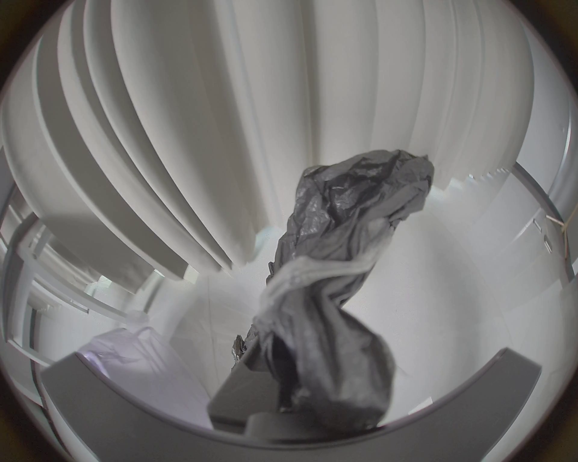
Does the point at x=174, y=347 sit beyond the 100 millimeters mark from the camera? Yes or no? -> Yes
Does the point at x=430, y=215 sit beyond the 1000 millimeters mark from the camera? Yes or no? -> No
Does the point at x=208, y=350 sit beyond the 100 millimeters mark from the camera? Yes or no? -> Yes
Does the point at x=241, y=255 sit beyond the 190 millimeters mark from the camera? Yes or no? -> Yes
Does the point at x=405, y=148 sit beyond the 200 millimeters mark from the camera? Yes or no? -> Yes
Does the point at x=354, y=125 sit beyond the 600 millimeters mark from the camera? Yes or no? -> No
